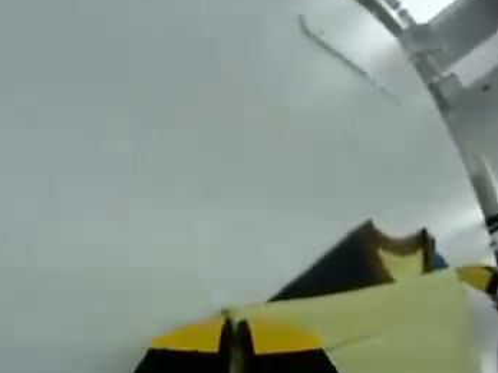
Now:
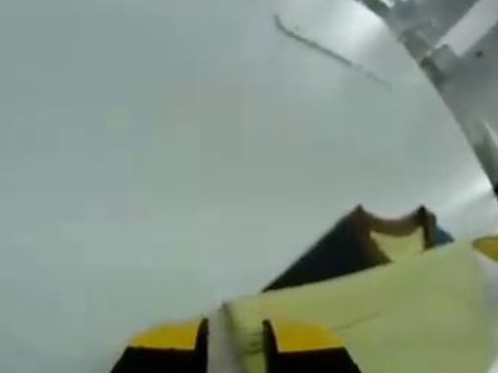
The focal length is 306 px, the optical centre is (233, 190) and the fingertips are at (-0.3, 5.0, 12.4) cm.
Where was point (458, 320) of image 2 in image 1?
[445, 344]
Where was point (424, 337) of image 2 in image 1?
[415, 360]
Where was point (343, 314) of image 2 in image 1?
[344, 330]
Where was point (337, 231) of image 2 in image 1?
[347, 245]
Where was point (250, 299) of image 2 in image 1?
[257, 307]
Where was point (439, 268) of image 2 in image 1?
[433, 292]
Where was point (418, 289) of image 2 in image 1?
[413, 310]
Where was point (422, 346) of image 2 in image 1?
[413, 369]
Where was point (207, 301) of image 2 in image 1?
[206, 306]
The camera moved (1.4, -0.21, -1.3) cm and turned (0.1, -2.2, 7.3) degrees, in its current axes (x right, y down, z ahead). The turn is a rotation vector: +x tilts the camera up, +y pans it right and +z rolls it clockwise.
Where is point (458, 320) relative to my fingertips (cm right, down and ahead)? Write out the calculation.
Same point in image 1: (445, 344)
Lens distortion: too large to triangulate
Estimated depth ≈ 22.7 cm
Right of the camera ≈ 23.0 cm
Down from the camera ≈ 13.3 cm
From the fingertips = (right, down, depth) − fingertips = (23.0, 13.3, 22.7) − (-0.3, 5.0, 12.4) = (23.3, 8.3, 10.3) cm
Is that point where the fingertips would close? no
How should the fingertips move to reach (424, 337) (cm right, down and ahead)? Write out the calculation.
Same point in image 1: (415, 360)
Lens distortion: too large to triangulate
Estimated depth ≈ 18.9 cm
Right of the camera ≈ 15.4 cm
Down from the camera ≈ 11.8 cm
From the fingertips = (right, down, depth) − fingertips = (15.4, 11.8, 18.9) − (-0.3, 5.0, 12.4) = (15.7, 6.8, 6.5) cm
Is that point where the fingertips would close? no
